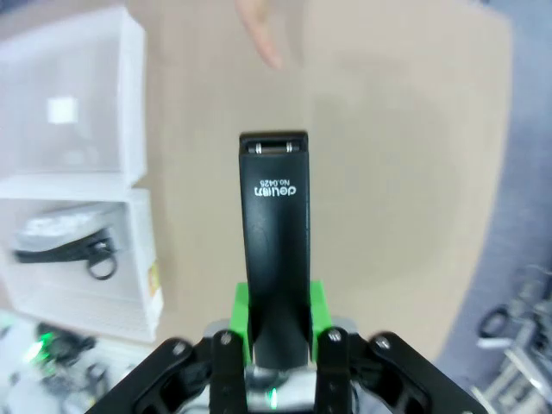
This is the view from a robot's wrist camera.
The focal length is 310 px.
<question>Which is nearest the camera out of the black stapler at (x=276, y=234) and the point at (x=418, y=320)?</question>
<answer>black stapler at (x=276, y=234)</answer>
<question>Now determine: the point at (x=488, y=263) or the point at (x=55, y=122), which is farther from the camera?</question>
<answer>point at (x=488, y=263)</answer>
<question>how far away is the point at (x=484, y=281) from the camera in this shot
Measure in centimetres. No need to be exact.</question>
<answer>142</answer>
